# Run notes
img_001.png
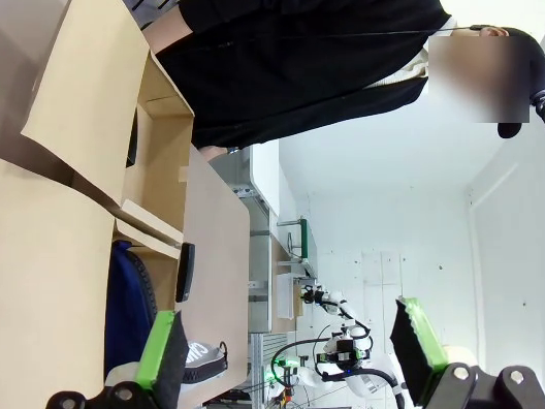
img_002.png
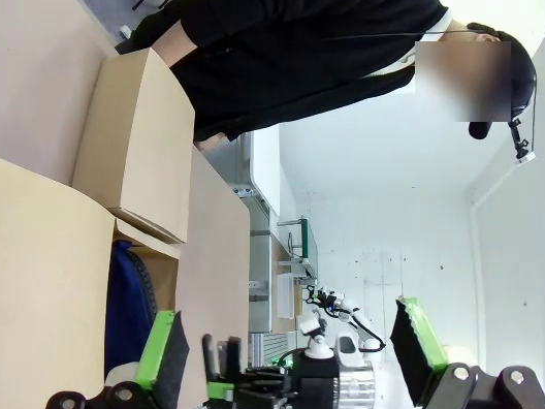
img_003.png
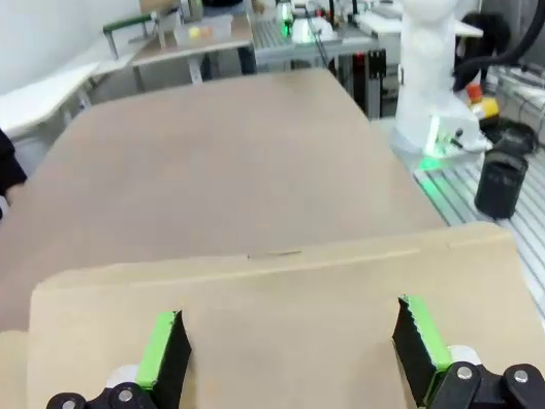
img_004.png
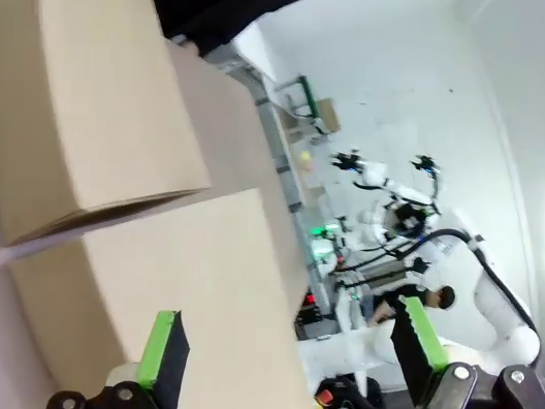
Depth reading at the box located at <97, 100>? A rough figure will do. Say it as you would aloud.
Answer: twenty-three centimetres
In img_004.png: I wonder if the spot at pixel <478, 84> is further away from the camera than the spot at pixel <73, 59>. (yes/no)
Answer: yes
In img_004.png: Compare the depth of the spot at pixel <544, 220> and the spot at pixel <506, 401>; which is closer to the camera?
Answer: the spot at pixel <506, 401>
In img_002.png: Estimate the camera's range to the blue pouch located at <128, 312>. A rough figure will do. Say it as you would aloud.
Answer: forty-one centimetres
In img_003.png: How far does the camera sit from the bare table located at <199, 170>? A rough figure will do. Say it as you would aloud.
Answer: fifty centimetres
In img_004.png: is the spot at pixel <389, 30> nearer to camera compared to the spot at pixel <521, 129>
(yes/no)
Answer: no
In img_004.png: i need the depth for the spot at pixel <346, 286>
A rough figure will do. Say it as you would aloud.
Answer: two hundred forty centimetres
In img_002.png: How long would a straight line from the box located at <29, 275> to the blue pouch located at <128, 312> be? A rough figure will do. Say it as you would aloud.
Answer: seventeen centimetres
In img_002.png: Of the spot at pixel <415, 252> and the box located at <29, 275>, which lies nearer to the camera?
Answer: the box located at <29, 275>
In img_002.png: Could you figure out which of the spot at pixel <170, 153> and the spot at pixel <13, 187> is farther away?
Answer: the spot at pixel <170, 153>
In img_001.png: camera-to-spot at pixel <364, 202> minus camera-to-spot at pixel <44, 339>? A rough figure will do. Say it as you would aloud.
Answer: three hundred twenty-five centimetres
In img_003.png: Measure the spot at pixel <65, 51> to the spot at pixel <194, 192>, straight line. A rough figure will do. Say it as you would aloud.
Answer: two hundred fifty-six centimetres
